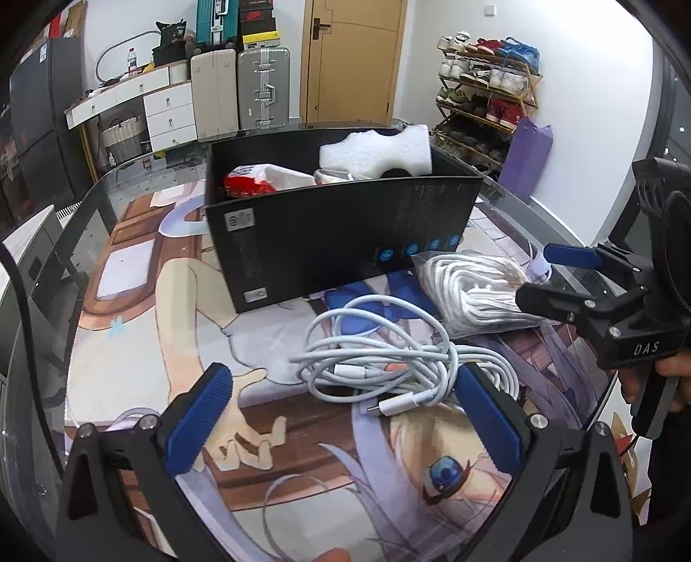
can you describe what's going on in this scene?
a gripper with blue pads is over a table covered with an anime print, where white cables lie in front of an open black box. a hand is holding another black gripper device on the right. behind the table there are suitcases, a white dresser, a door and a rack full of shoes.

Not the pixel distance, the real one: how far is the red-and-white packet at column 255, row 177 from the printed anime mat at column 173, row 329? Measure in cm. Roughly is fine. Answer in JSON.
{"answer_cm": 11}

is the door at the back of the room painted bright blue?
no, it's a tan wood colour

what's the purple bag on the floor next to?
it's next to the shoe rack.

